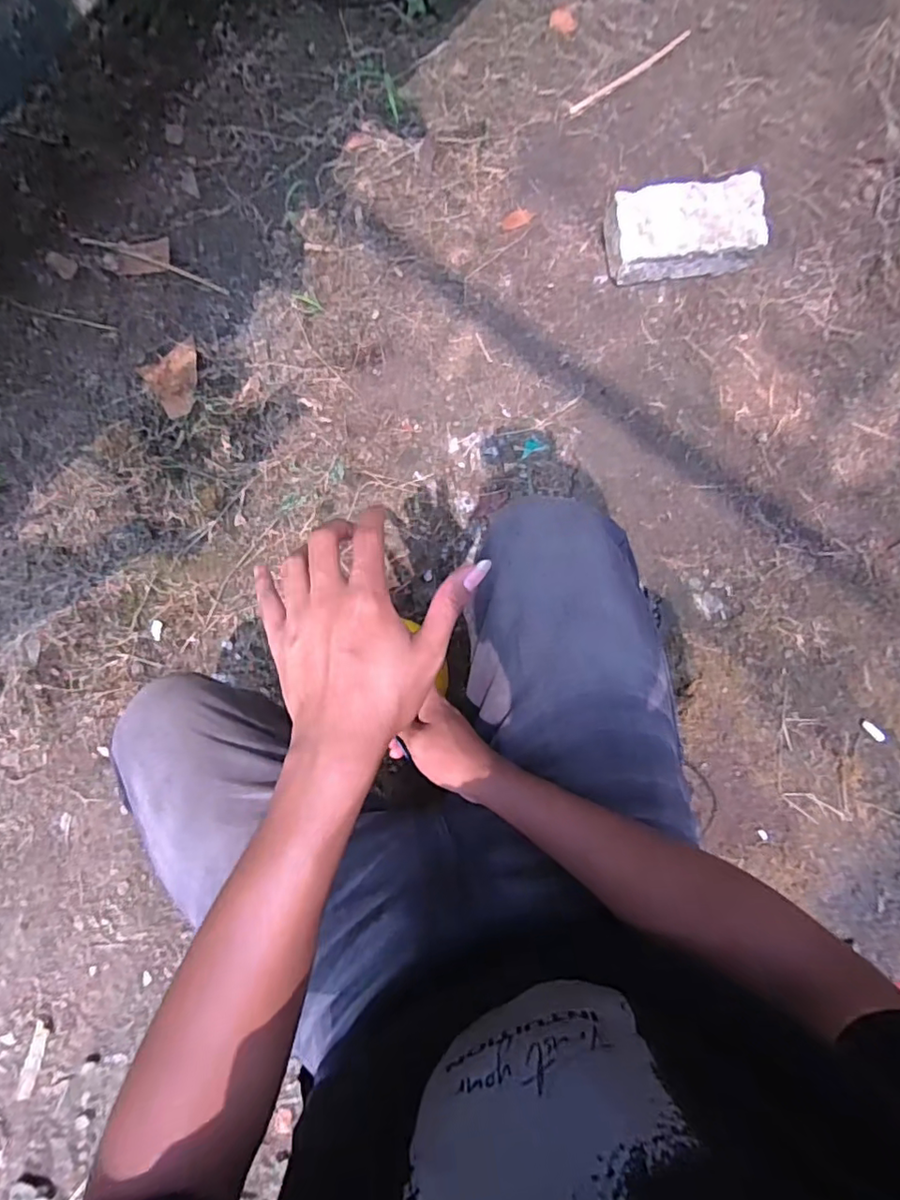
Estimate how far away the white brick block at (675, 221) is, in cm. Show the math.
Edge pixels: (603, 242), (766, 219)
Real span ≈ 22.8 cm
Apparent span = √((766 − 603)² + (242 − 219)²) = 165 px
Focal length ≈ 580 px
Distance = focal length × real span / apparent span = 580 × 22.8 / 165 = 80.1 cm
